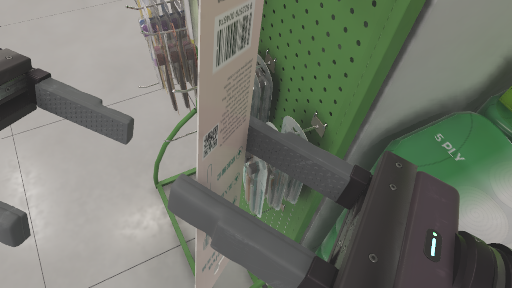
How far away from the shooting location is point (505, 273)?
6.20 inches

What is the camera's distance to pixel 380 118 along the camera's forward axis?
49.7 cm

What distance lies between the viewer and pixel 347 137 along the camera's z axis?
0.501m

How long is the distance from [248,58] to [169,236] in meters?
1.337

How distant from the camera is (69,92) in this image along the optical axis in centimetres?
26.1

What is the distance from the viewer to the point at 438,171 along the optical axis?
49.7cm

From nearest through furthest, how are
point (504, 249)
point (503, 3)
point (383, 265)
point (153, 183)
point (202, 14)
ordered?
point (202, 14)
point (383, 265)
point (504, 249)
point (503, 3)
point (153, 183)

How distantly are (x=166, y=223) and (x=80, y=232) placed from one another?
0.324 meters

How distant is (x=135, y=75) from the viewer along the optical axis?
187.8cm

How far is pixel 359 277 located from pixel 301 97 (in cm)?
44.2

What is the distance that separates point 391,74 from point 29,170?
1.578 metres

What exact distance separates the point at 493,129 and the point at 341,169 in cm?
46.6

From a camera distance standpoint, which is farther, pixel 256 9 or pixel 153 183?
pixel 153 183

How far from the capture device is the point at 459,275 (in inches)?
6.07

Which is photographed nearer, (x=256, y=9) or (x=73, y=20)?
(x=256, y=9)

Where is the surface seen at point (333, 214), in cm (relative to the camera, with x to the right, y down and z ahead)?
(17.3, 15.7, 80.2)

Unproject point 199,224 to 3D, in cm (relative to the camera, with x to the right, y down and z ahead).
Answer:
(-2.7, 3.9, 17.3)

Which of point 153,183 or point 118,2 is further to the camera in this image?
point 118,2

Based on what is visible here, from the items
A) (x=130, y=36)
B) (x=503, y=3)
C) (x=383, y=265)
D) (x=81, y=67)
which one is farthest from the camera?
(x=130, y=36)

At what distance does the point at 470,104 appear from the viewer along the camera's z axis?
0.655m

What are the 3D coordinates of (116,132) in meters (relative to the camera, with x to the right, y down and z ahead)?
(-0.101, -0.008, 0.261)

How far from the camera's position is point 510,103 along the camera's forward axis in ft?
1.869

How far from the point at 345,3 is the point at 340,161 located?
0.841 feet
